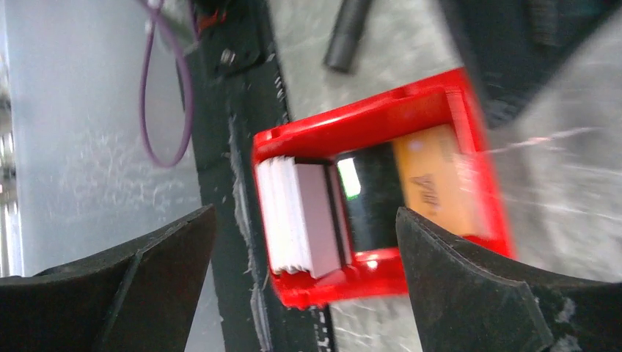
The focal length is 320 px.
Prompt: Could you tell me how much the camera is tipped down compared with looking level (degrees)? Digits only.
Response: 64

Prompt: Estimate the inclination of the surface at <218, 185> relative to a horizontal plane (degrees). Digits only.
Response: 1

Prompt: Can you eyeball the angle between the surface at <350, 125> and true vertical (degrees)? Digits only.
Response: 5

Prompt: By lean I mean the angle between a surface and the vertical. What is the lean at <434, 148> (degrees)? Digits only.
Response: 88

